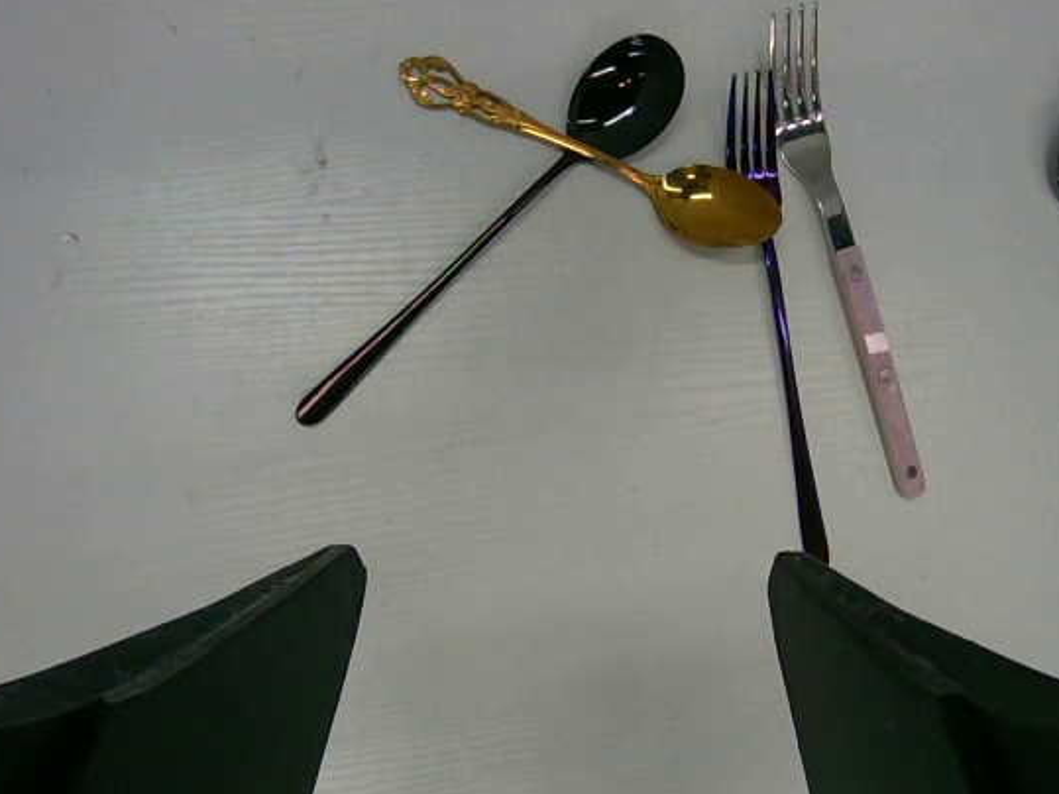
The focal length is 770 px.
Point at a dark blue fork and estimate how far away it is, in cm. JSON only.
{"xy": [751, 136], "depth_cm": 32.5}
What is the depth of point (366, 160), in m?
0.301
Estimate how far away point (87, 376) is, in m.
0.286
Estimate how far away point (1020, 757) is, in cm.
6.4
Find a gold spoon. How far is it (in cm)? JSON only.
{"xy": [708, 205], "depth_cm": 31.1}
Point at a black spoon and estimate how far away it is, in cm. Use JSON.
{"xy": [625, 101], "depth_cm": 30.1}
